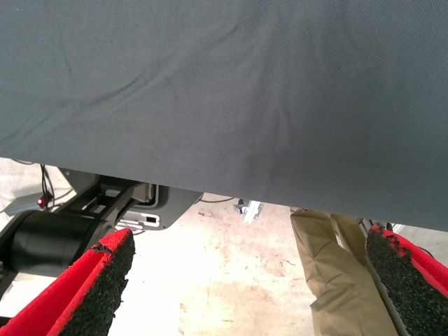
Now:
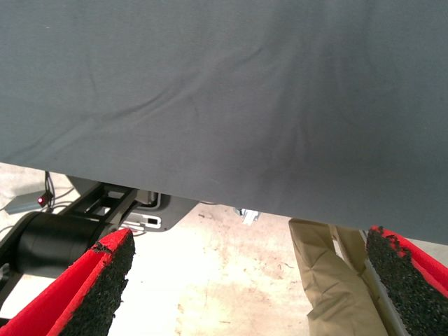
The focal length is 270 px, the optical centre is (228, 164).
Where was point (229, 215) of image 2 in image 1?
[229, 213]
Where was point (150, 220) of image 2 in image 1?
[149, 218]
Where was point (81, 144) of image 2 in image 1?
[61, 132]
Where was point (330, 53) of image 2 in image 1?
[308, 29]
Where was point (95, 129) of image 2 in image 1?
[74, 116]
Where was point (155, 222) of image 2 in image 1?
[154, 220]
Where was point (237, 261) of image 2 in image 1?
[238, 259]
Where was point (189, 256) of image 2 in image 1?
[190, 255]
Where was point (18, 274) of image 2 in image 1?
[13, 272]
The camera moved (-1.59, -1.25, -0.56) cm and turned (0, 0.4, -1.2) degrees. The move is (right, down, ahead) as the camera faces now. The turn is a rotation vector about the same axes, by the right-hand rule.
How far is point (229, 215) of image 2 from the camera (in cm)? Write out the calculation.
In image 1: (229, 213)
Lens distortion: small
Corrected for the turn = (229, 213) rotated by (0, -0.4, 1.2) degrees = (226, 213)
Parallax in x = 226 - 229 = -3 px, too small to triangulate
Depth by eye ≈ 153.8 cm
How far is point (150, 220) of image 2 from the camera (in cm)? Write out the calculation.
In image 1: (149, 218)
Lens distortion: small
Corrected for the turn = (149, 218) rotated by (0, -0.4, 1.2) degrees = (146, 216)
Parallax in x = 146 - 150 = -4 px, too small to triangulate
Depth by eye ≈ 106.6 cm
